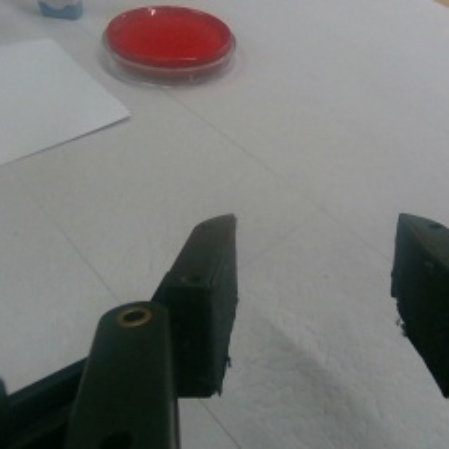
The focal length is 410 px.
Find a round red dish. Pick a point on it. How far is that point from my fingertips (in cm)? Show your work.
Where the fingertips would meet: at (312, 247), depth ≈ 11.2 cm
Round red dish: at (165, 42), depth ≈ 24.5 cm
Forward = object depth − fingertip depth = 24.5 − 11.2 = 13.3 cm
Right of the fingertips ≈ -7.8 cm
Down from the fingertips ≈ -11.6 cm
Total distance = √(forward² + right² + down²) = √(13.3² + (-7.8)² + (-11.6)²) = 19.3 cm
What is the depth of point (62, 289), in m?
0.14
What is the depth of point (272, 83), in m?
0.25
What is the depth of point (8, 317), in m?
0.13
